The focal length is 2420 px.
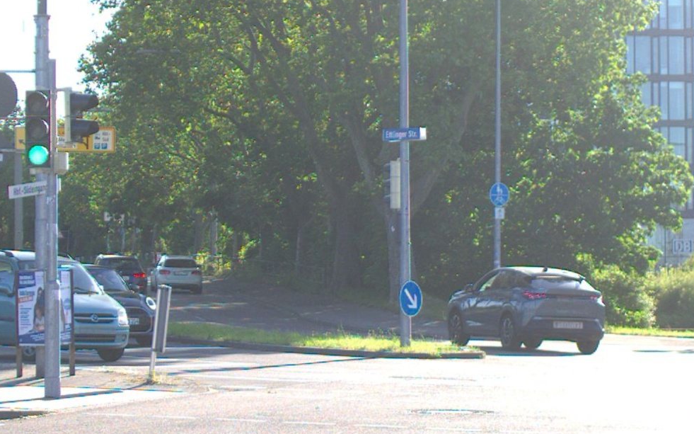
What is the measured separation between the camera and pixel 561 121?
70039mm

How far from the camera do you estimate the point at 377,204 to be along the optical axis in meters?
76.5

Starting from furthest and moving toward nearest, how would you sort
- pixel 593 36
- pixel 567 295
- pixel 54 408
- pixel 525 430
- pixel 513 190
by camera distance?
pixel 593 36
pixel 513 190
pixel 567 295
pixel 54 408
pixel 525 430

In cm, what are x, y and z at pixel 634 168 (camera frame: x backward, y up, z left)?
(-6909, 135, -811)

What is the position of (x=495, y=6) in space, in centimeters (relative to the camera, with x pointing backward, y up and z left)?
(-6432, 553, -392)

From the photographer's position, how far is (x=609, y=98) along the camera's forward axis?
228 feet

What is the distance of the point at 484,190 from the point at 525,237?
186 centimetres

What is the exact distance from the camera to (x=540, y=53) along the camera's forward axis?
70508 mm

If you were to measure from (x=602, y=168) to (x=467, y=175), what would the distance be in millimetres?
3886

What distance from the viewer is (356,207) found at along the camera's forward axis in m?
79.2

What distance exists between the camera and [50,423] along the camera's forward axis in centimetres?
2089

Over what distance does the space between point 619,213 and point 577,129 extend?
135 inches

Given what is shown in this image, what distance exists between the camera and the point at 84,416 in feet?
71.4

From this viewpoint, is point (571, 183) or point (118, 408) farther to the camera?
point (571, 183)

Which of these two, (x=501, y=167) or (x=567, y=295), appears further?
(x=501, y=167)

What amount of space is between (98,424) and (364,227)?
5848 cm

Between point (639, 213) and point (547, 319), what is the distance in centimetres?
2371

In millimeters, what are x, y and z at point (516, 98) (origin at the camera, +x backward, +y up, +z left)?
(-71066, 3436, -4946)

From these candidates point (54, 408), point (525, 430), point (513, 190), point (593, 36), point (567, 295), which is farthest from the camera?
point (593, 36)

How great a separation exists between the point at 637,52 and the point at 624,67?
794 millimetres

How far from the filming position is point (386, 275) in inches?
3142

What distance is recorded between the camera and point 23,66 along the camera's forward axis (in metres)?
28.6

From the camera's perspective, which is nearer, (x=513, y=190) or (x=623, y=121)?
(x=513, y=190)
